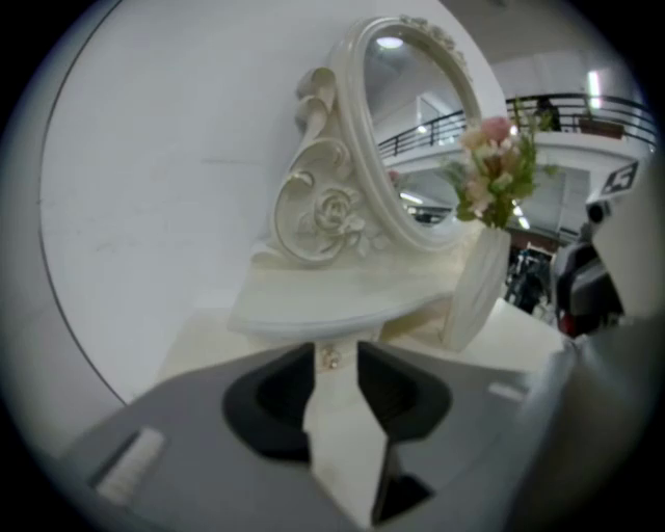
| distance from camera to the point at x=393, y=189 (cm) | 23.8 |
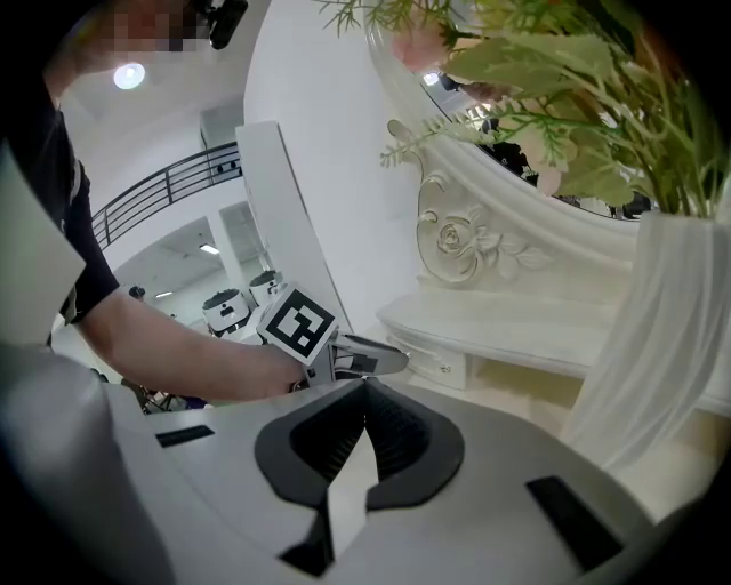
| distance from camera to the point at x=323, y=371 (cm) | 17.3 |
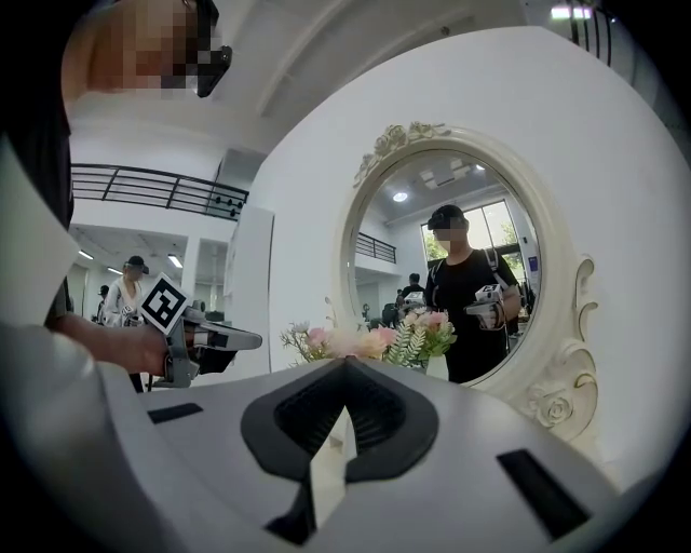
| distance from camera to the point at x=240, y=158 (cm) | 313.1 |
